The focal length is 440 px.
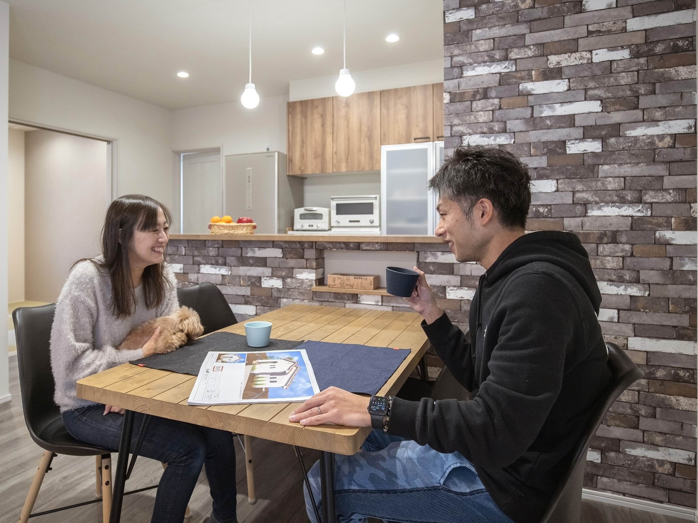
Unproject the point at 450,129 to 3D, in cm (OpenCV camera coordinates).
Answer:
(47, -62, 209)

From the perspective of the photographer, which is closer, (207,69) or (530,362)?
(530,362)

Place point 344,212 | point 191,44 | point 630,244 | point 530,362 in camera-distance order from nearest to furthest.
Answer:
point 530,362 < point 630,244 < point 191,44 < point 344,212

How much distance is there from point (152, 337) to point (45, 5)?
301cm

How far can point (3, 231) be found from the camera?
284cm

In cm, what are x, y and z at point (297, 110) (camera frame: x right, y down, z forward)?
(-56, -161, 469)

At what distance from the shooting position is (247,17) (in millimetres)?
3216

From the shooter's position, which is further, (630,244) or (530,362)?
(630,244)

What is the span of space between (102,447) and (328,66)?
3918 mm

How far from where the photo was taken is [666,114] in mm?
1788

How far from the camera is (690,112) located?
1759 millimetres

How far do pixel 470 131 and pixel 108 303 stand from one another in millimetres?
1665

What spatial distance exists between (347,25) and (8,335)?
4056 millimetres

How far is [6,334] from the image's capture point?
2.85 metres

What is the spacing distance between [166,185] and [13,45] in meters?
2.24

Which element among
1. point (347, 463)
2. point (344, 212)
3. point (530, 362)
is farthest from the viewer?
point (344, 212)

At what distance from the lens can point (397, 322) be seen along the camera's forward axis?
1.89m

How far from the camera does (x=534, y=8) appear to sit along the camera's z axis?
1.94 metres

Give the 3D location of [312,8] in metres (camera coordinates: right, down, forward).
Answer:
(-0.26, -1.79, 3.10)

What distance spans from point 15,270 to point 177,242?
510 centimetres

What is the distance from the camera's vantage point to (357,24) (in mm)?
3381

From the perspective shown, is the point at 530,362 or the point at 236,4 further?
the point at 236,4

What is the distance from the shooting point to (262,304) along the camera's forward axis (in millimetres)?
2591
